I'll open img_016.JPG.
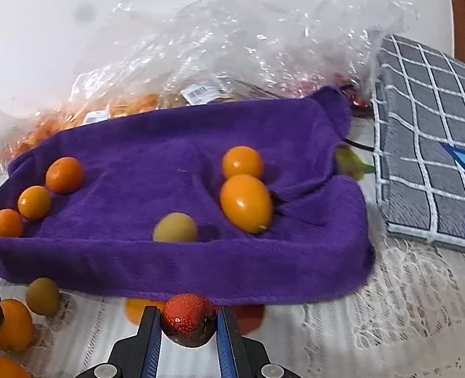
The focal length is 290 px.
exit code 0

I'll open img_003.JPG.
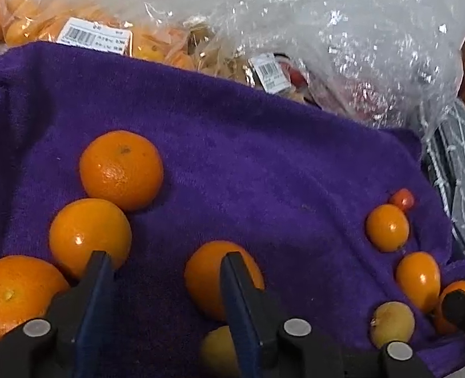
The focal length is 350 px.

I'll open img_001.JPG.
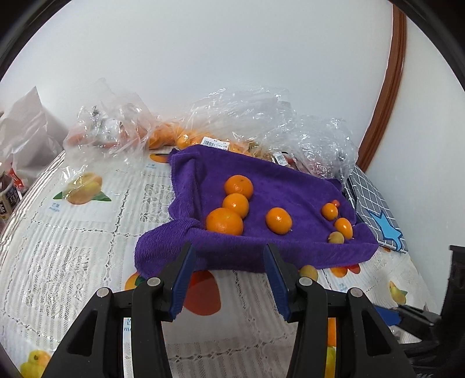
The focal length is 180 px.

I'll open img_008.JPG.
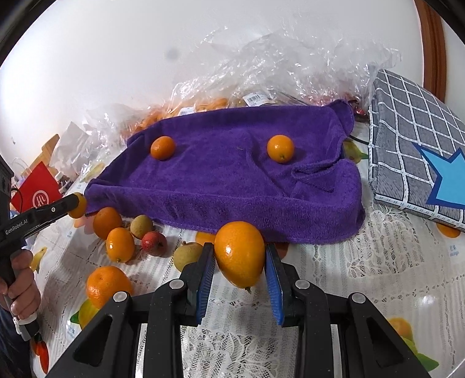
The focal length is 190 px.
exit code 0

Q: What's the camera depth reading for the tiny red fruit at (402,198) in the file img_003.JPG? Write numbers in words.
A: Twenty-eight centimetres
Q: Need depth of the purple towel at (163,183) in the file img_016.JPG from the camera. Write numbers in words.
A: Twenty-five centimetres
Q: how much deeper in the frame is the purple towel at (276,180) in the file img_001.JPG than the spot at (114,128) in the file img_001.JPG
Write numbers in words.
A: Twelve centimetres
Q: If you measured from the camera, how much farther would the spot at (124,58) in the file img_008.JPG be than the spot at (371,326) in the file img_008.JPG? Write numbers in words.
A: Thirty-six centimetres
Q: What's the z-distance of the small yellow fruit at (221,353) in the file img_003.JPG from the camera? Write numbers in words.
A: Twelve centimetres
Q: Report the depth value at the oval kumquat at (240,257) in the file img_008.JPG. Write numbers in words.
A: Ten centimetres
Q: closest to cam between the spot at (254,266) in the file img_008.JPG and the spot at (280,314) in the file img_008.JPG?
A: The spot at (280,314) in the file img_008.JPG
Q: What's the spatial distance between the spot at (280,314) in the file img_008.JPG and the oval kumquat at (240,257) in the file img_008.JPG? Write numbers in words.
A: Four centimetres
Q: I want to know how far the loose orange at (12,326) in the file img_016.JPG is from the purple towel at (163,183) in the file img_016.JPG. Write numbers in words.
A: Seventeen centimetres
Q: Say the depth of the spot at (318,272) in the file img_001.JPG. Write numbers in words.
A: Twenty centimetres
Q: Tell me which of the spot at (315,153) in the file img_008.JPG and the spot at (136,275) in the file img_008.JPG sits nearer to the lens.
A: The spot at (136,275) in the file img_008.JPG
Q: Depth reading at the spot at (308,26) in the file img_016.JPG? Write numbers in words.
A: Twenty-nine centimetres
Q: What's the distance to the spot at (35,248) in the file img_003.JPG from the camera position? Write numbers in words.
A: Fourteen centimetres
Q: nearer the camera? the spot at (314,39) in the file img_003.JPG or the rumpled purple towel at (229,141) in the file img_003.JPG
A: The rumpled purple towel at (229,141) in the file img_003.JPG
